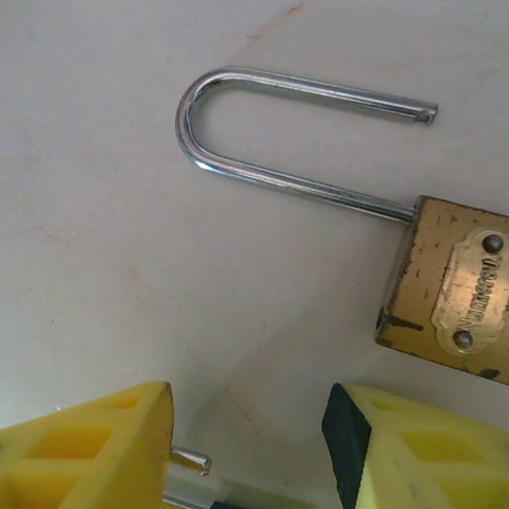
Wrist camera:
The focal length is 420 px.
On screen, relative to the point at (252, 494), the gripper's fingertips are higher.
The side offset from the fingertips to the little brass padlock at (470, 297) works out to 38 millimetres to the right.
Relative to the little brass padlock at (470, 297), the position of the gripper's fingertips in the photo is lower.
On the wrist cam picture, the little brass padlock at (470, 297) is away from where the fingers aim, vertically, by 33 millimetres up.
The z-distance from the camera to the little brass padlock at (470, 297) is 73 millimetres.
